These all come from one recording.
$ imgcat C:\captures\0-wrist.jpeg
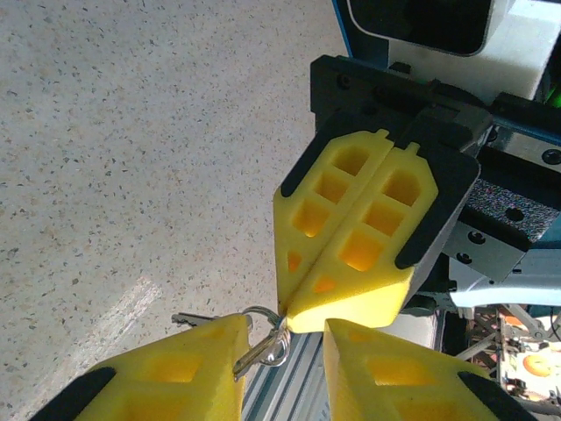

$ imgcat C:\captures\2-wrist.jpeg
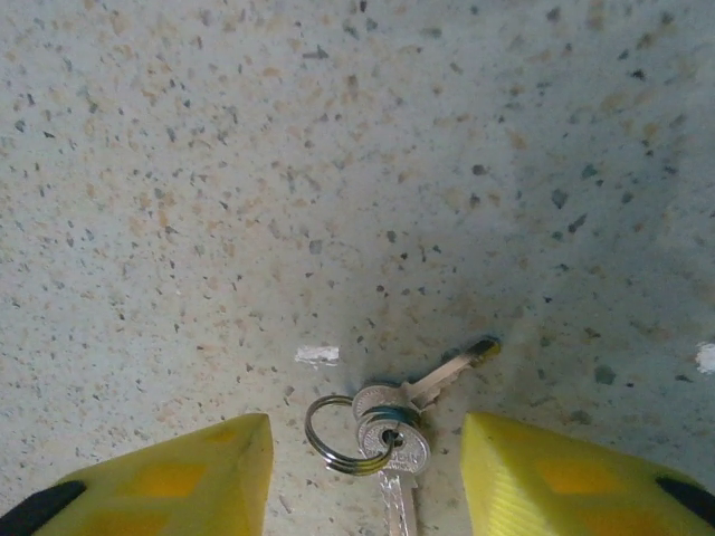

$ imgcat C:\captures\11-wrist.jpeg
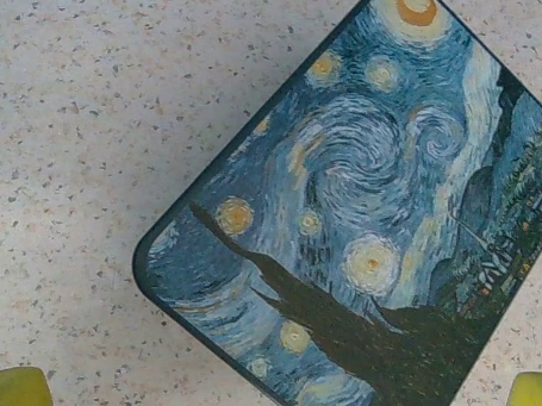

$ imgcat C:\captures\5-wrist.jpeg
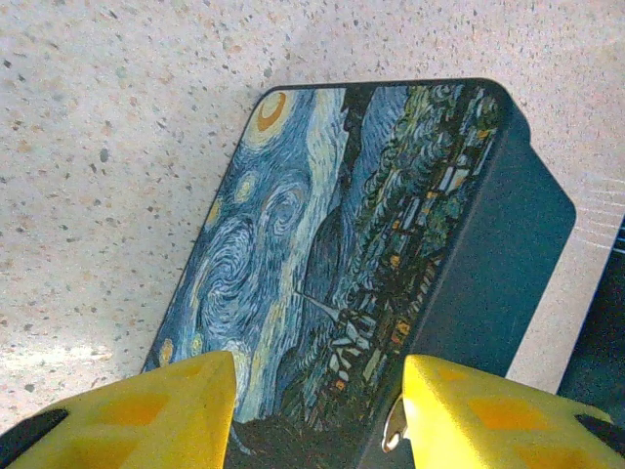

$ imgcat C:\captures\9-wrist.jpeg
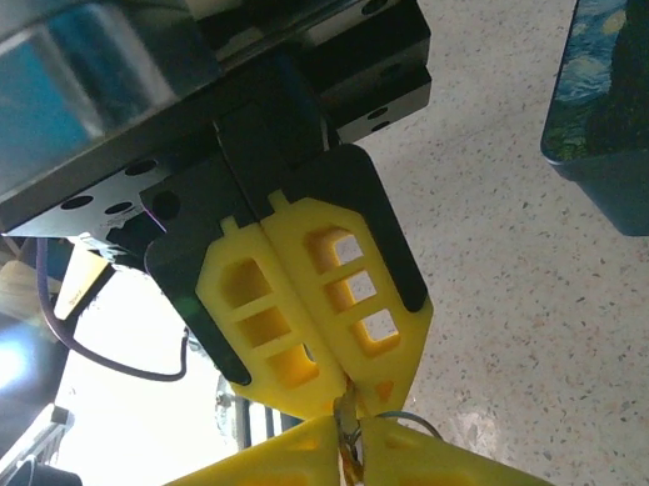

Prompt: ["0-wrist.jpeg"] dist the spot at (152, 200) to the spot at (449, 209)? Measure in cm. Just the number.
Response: 21.0

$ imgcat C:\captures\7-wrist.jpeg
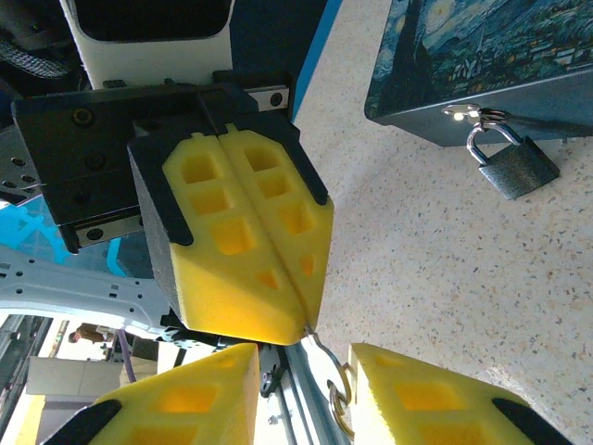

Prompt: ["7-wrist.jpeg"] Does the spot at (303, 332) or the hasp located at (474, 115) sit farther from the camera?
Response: hasp located at (474, 115)

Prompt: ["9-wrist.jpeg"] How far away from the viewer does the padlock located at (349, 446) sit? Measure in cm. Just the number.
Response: 8.4

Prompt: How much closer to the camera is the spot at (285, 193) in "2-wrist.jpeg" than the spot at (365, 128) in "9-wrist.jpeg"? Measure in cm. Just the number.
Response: 5.1

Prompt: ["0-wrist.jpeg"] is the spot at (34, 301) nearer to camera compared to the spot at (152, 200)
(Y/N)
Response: Y

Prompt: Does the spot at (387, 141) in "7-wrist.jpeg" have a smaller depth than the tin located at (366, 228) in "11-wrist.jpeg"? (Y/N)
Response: N

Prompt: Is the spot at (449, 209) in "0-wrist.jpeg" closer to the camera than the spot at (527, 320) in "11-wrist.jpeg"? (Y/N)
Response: Y

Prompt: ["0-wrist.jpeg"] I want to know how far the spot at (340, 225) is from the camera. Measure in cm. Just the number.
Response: 10.2

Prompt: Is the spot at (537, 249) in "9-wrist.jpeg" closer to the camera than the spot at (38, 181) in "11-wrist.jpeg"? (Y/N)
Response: N

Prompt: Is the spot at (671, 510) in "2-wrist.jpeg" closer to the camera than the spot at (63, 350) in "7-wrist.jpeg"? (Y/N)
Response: Y

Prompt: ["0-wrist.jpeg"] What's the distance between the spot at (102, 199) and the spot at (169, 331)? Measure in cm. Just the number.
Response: 10.8

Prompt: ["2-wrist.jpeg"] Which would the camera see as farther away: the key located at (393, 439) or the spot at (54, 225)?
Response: spot at (54, 225)

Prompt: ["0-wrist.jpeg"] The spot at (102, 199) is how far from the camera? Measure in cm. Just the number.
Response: 22.0

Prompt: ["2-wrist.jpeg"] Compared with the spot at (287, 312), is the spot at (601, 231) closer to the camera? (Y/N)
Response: Y

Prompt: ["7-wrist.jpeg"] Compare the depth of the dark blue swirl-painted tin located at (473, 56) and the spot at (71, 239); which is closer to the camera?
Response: spot at (71, 239)

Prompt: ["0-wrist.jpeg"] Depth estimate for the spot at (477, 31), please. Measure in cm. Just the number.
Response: 8.7

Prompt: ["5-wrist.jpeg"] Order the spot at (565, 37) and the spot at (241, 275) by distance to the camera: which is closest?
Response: spot at (241, 275)

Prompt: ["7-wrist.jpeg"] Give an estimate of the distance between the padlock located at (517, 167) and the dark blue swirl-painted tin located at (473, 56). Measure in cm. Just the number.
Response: 6.7

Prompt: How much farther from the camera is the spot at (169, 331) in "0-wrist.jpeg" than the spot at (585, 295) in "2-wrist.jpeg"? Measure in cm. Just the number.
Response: 17.7

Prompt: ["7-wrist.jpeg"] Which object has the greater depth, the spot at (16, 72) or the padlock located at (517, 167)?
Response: padlock located at (517, 167)

